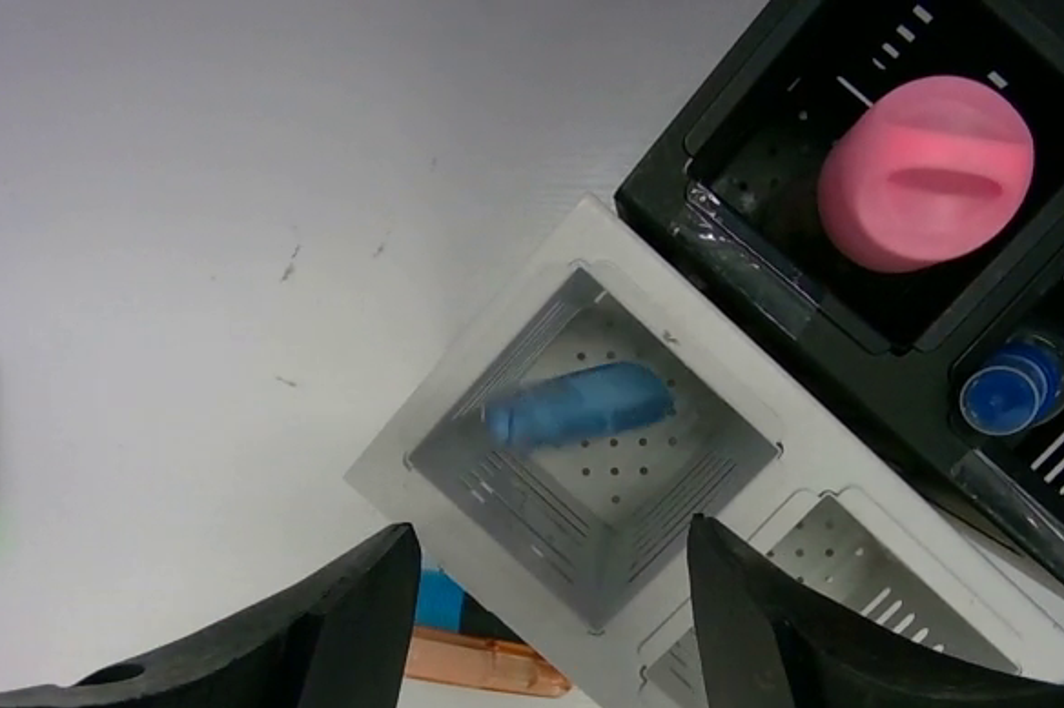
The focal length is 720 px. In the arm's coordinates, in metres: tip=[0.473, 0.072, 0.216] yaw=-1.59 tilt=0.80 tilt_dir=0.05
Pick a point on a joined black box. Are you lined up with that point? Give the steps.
Joined black box: pixel (713, 153)
Spot straight below the gripper: (596, 455)
Offset right in the image ~ 0.040 m
Offset up in the image ~ 0.095 m
Image right, in the arm's axes = (cos(yaw), sin(yaw)) = (cos(-1.59), sin(-1.59)) = (-0.019, -1.000)
Image up, in the arm's axes = (-sin(yaw), cos(yaw)) = (1.000, -0.019)
Move = offset right * image right + offset up * image up = 0.040 * (-0.019, -1.000) + 0.095 * (1.000, -0.019) = (0.094, -0.042) m
Goal = tip + move = (0.473, 0.072) + (0.094, -0.042) = (0.567, 0.030) m
Length of the move = sqrt(0.094**2 + (-0.042)**2) = 0.103 m
Lined up (within 0.02 m)? 0.103 >= 0.02, so no
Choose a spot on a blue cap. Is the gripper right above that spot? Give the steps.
Blue cap: pixel (1012, 390)
Spot straight below the gripper: (596, 455)
Offset right in the image ~ 0.114 m
Offset up in the image ~ 0.028 m
Image right, in the arm's axes = (cos(yaw), sin(yaw)) = (cos(-1.59), sin(-1.59)) = (-0.019, -1.000)
Image up, in the arm's axes = (-sin(yaw), cos(yaw)) = (1.000, -0.019)
Move = offset right * image right + offset up * image up = 0.114 * (-0.019, -1.000) + 0.028 * (1.000, -0.019) = (0.026, -0.115) m
Goal = tip + move = (0.473, 0.072) + (0.026, -0.115) = (0.499, -0.043) m
Length of the move = sqrt(0.026**2 + (-0.115)**2) = 0.118 m
Lined up (within 0.02 m)? 0.118 >= 0.02, so no
